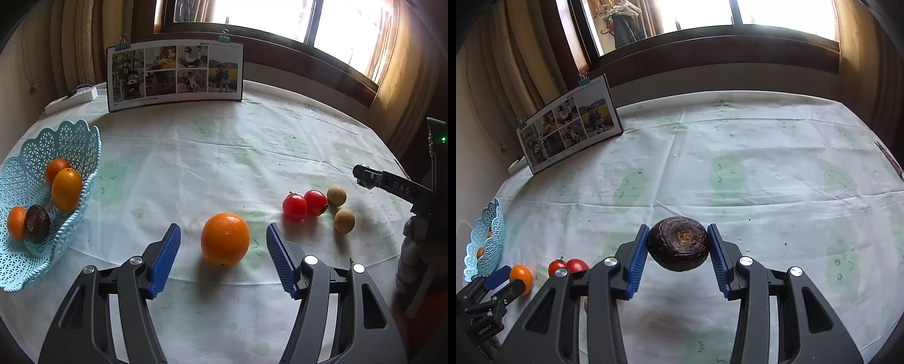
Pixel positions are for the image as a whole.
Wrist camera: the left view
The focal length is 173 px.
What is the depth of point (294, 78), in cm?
61.7
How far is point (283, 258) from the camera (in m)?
0.083
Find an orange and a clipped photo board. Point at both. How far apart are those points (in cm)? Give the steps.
Orange: at (225, 238), depth ≈ 11.1 cm
Clipped photo board: at (175, 74), depth ≈ 28.6 cm
Offset across the image ≈ 27.3 cm
Depth offset = 28.6 - 11.1 = 17.5 cm
Distance = sqrt(offset across the image^2 + depth offset^2) = sqrt(27.3^2 + 17.5^2) = 32.4 cm
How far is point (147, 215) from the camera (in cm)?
14.8
